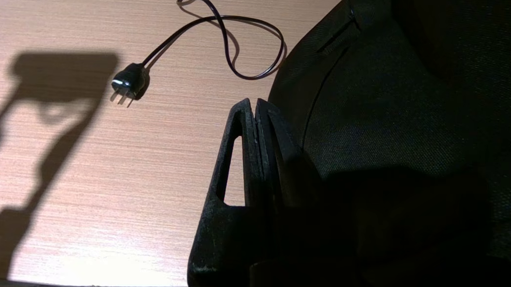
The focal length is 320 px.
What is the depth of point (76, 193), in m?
0.31
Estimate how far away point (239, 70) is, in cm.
38.4
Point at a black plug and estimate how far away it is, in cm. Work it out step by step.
Pixel: (130, 80)
Endpoints: (111, 84), (146, 84)
Size in the image = 146 - 111 = 35 px
True size ≈ 3.9 cm
Depth = focal length * true size / size in the image = 320 * 3.9 / 35 = 35.7 cm
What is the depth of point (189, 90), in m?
0.37
